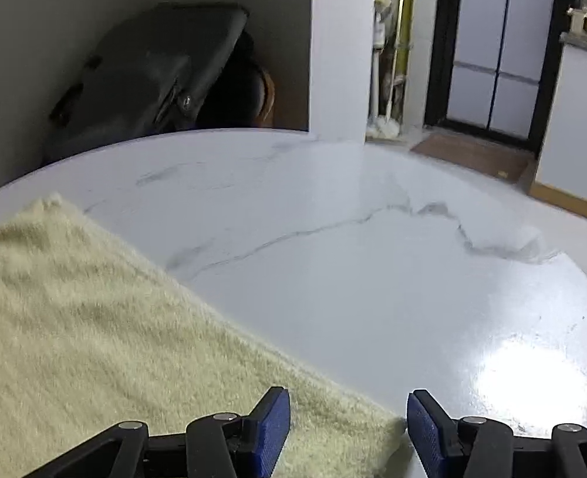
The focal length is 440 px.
the spot at pixel (81, 468) range from camera = 0.07 metres
sensor-to-table at (357, 262) distance = 0.25 metres
the towel at (63, 344)/the spot at pixel (93, 143) closer to camera = The towel at (63, 344)
Euclidean the spot at pixel (419, 358)–the table at (357, 262) = 0.08 metres
